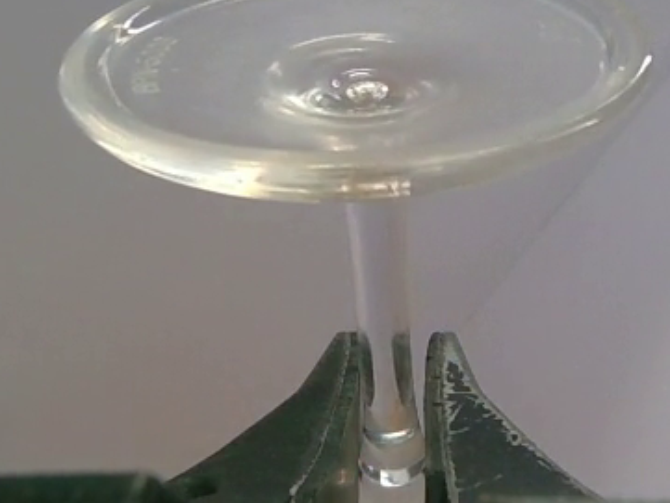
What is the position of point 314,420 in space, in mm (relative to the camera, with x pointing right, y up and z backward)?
(-2, -22, -98)

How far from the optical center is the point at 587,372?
84.2cm

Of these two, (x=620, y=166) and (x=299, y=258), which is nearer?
(x=299, y=258)

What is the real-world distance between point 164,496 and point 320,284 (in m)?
0.81

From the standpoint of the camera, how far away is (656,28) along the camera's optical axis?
2.615 feet

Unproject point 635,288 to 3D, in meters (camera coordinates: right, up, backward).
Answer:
(0.357, -0.045, -0.821)

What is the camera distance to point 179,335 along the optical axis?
802mm

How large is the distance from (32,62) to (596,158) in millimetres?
653

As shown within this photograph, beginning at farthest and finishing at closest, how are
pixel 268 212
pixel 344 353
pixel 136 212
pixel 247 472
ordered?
1. pixel 268 212
2. pixel 136 212
3. pixel 344 353
4. pixel 247 472

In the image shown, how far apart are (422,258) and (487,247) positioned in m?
0.10

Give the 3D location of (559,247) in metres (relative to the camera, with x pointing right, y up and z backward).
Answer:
(0.294, 0.005, -0.915)

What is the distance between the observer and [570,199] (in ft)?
3.01

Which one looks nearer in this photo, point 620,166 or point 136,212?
point 136,212

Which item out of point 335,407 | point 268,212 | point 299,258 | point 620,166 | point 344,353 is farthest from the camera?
point 620,166

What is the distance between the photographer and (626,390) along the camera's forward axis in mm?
799

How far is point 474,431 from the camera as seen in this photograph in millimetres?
92

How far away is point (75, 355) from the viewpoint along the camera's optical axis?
2.504 ft

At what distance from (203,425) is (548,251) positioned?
1.587ft

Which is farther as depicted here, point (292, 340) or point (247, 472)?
point (292, 340)

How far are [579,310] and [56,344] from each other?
1.915ft

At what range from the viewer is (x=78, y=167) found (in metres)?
0.65

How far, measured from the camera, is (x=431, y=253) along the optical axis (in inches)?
34.68

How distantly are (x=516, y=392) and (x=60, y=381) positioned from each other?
52.5 cm
